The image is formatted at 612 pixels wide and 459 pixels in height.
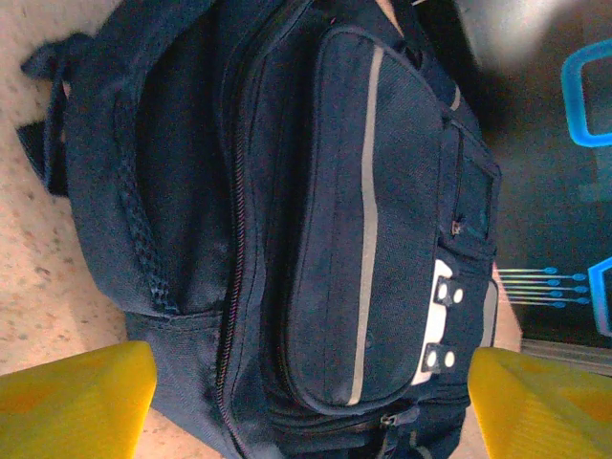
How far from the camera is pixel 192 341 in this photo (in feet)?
0.46

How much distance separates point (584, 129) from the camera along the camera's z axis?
44.1 cm

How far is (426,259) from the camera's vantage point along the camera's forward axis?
0.936ft

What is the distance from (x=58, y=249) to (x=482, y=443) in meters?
0.66

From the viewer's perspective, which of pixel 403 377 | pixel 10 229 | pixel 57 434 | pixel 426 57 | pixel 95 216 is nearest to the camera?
pixel 57 434

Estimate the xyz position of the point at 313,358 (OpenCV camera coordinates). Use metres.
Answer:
(0.004, 0.066, 0.189)

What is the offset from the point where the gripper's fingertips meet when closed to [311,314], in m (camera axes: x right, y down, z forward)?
(0.001, 0.009, 0.096)

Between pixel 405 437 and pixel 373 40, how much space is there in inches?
12.32

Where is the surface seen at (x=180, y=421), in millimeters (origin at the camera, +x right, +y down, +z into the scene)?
(-54, 83, 160)

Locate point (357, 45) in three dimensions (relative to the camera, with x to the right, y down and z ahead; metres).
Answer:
(0.031, -0.113, 0.227)

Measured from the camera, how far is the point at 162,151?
146 mm

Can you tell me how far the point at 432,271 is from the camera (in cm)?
29.4

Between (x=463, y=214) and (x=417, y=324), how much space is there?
140 mm

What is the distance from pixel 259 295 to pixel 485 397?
0.296 feet

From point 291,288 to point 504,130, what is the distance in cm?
43.5

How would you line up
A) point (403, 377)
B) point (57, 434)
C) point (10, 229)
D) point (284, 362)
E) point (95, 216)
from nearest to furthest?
1. point (57, 434)
2. point (95, 216)
3. point (10, 229)
4. point (284, 362)
5. point (403, 377)

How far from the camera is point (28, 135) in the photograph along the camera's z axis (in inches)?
5.90

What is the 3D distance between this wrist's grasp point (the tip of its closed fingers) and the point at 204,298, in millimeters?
62

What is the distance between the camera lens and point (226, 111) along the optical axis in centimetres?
15.3

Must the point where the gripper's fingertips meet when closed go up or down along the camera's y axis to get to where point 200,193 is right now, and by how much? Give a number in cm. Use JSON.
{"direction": "up", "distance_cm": 4.8}

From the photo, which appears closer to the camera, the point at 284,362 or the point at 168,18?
the point at 168,18

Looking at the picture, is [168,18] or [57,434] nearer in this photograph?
[57,434]

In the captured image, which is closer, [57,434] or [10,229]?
[57,434]

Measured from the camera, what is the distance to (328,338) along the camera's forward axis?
0.20 m

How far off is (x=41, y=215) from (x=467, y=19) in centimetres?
44.0

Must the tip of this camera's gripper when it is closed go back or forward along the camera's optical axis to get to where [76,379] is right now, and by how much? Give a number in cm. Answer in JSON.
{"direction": "back", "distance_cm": 2.3}

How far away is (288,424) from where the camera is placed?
19.8 centimetres
